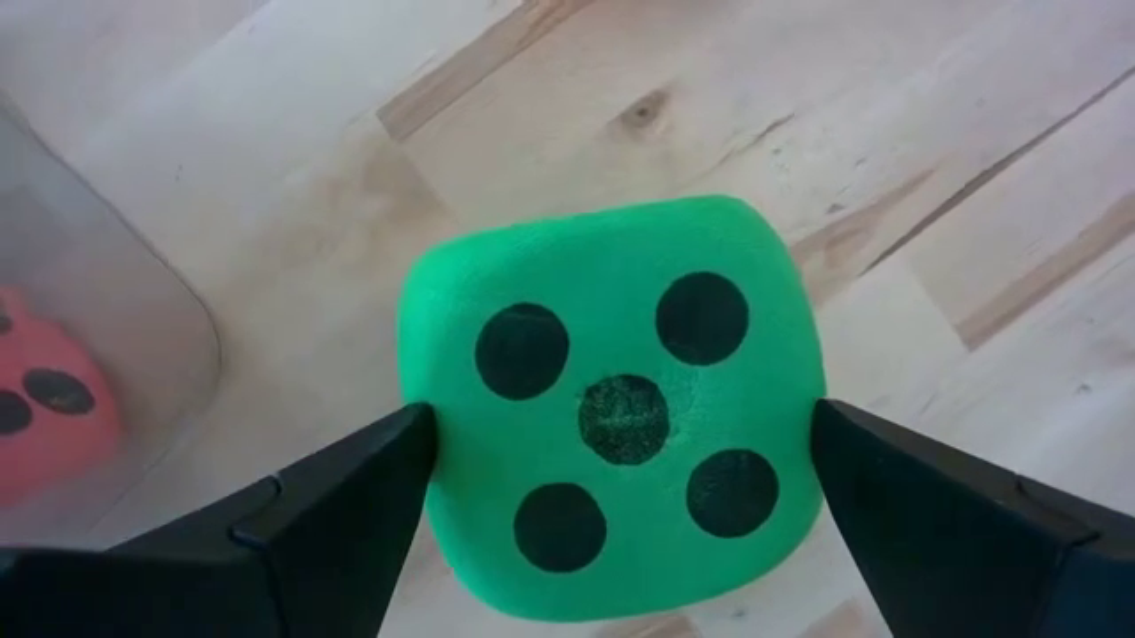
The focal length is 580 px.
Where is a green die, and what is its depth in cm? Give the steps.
Position in the image: (612, 408)
Endpoints: (442, 442), (821, 379)
Apparent span = sqrt((821 - 442)^2 + (442 - 379)^2) = 384 px
Real span: about 7.3 cm
Distance = focal length * real span / apparent span = 580 * 7.3 / 384 = 11.0 cm
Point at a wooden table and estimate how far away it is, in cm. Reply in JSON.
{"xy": [923, 162], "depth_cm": 16.8}
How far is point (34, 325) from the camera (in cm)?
15.5
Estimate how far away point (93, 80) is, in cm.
15.8
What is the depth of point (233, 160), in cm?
16.1
